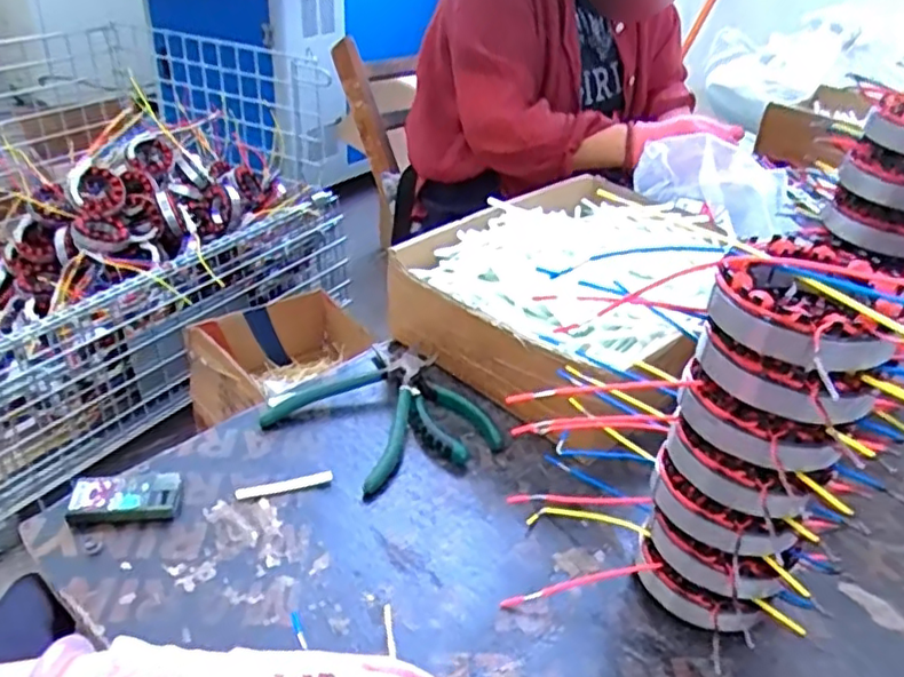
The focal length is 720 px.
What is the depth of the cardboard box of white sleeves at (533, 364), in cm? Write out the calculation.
Edge pixels: (386, 290), (641, 200)
Physical size ≈ 25.4 cm
Size in the image = √((641 − 386)² + (290 − 200)²) = 270 px
Depth = focal length × physical size / size in the image = 720 × 25.4 / 270 = 67.7 cm
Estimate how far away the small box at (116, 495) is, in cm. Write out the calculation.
Edge pixels: (68, 502), (181, 496)
Physical size ≈ 7.7 cm
Size in the image = √((181 − 68)² + (502 − 496)²) = 113 px
Depth = focal length × physical size / size in the image = 720 × 7.7 / 113 = 49.1 cm
